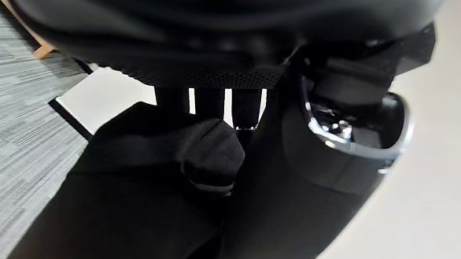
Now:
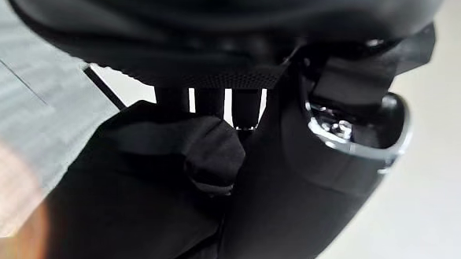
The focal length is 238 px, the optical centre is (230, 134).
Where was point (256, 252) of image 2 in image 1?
on the gripper
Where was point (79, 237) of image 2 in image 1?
moved
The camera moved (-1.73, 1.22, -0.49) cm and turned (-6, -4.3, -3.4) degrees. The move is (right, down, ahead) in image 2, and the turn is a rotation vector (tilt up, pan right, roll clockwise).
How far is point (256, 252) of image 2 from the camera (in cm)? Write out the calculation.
Same point in image 1: it moves with the camera, so can't triangulate
Depth by eye ~ 8.8 cm
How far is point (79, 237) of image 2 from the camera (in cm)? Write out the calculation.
Same point in image 1: it moved, so can't triangulate
Depth by eye ~ 9.2 cm
